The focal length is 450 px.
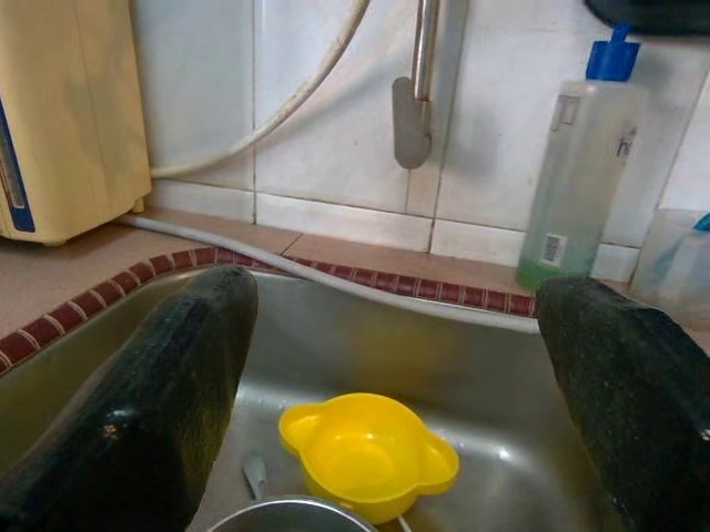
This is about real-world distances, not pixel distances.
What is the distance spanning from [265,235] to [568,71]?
1.053 feet

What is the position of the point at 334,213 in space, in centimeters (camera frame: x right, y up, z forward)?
(-2.1, 5.0, 46.6)

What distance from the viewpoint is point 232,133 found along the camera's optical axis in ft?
1.502

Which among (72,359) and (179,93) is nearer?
(72,359)

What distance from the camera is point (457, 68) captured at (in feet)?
1.288

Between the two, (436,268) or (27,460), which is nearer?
(27,460)

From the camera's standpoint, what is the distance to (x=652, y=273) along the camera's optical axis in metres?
0.364

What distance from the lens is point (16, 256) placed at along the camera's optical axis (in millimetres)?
370

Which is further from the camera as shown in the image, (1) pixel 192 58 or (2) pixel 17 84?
(1) pixel 192 58

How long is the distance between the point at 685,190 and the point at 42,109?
0.528m

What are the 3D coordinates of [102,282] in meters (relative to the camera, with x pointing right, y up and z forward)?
(-0.196, -0.017, 0.343)

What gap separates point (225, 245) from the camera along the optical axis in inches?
16.36

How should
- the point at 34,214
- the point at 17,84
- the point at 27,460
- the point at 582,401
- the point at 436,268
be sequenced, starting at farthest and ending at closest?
the point at 436,268 > the point at 34,214 > the point at 17,84 > the point at 582,401 > the point at 27,460

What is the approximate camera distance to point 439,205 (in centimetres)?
44.3

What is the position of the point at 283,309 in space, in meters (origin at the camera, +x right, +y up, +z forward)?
(-0.065, -0.046, 0.410)

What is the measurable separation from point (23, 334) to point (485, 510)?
372 millimetres

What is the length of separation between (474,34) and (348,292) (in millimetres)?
250

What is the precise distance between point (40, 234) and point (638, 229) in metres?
0.517

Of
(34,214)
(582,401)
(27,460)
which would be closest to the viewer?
(27,460)

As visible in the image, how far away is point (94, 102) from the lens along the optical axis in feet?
1.211

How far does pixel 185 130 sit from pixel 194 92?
4.0 centimetres

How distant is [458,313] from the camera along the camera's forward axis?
1.223 feet

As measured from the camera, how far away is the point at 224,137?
1.512 feet
